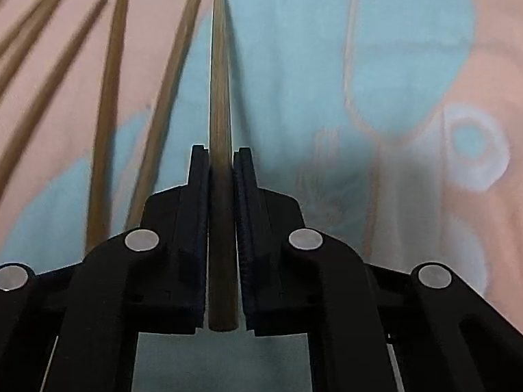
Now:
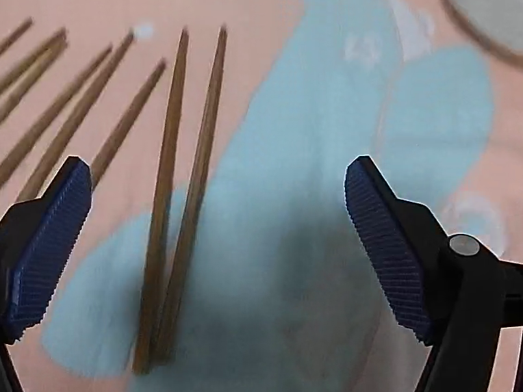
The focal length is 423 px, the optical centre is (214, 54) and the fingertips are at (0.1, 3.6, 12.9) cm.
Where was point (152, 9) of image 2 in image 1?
out of view
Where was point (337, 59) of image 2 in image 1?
out of view
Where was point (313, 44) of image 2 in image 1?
out of view
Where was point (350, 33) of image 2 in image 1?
out of view
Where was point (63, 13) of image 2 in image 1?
out of view
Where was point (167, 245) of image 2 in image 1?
[112, 186]
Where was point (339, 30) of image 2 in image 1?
out of view
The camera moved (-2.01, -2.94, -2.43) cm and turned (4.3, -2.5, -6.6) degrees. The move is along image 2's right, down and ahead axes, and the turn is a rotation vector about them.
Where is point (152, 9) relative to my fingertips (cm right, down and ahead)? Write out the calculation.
Match in image 1: out of view, so can't triangulate
Depth ≈ 34.8 cm
Right of the camera = (x - centre x) · depth / focal length = (152 - 214) · 34.8 / 423 = -5.1 cm
Down from the camera = (y - centre y) · depth / focal length = (9 - 54) · 34.8 / 423 = -3.7 cm
From the fingertips = (right, down, depth) - fingertips = (-5.1, -3.7, 34.8) - (0.1, 3.6, 12.9) = (-5.2, -7.3, 21.9) cm
Would closing now pinch that exact spot? no
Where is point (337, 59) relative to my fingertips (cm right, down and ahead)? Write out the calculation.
Match in image 1: out of view, so can't triangulate
Depth ≈ 31.1 cm
Right of the camera ≈ 9.3 cm
Down from the camera ≈ 0.4 cm
From the fingertips = (right, down, depth) - fingertips = (9.3, 0.4, 31.1) - (0.1, 3.6, 12.9) = (9.2, -3.2, 18.2) cm
Would closing now pinch that exact spot? no
